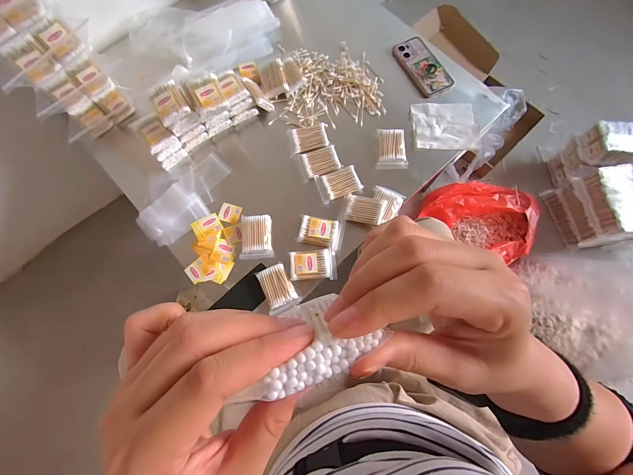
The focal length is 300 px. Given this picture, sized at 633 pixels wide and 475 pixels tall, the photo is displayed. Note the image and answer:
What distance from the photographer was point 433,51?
73.4cm

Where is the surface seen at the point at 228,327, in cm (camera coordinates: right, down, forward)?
(-4.1, 4.1, 13.9)

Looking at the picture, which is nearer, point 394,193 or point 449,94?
point 394,193

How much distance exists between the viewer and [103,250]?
1.068 meters

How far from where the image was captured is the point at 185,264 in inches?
23.92

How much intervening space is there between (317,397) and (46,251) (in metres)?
1.113

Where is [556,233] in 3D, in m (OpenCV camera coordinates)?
(0.836, -0.015, 1.051)

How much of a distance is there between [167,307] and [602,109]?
1451 mm

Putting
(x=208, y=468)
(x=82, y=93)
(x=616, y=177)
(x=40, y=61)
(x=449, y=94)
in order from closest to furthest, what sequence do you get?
1. (x=208, y=468)
2. (x=40, y=61)
3. (x=82, y=93)
4. (x=449, y=94)
5. (x=616, y=177)

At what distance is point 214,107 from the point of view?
56.9cm

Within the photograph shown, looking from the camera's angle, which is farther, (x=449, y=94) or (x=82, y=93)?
(x=449, y=94)

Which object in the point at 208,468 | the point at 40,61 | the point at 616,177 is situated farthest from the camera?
the point at 616,177

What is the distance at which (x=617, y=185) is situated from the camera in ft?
2.841

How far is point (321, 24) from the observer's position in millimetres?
849

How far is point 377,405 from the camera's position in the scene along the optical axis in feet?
1.305

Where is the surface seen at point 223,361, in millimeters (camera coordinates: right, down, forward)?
(-38, 51, 123)

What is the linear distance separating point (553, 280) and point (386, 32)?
2.752 feet

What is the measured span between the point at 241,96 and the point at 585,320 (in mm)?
1020

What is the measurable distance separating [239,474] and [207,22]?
0.819 m

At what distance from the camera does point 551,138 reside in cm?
110.8

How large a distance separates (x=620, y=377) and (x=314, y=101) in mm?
982

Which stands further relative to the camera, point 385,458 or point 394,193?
point 394,193

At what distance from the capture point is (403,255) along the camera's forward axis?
0.138m
